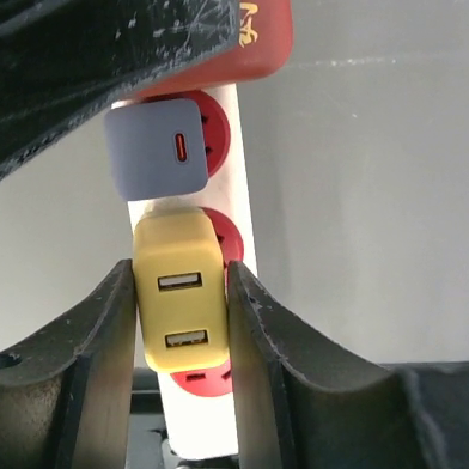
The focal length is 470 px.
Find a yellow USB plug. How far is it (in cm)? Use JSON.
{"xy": [176, 248], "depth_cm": 12.9}
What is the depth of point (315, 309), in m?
0.27
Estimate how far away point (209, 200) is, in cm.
15.3
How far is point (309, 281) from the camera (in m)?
0.26
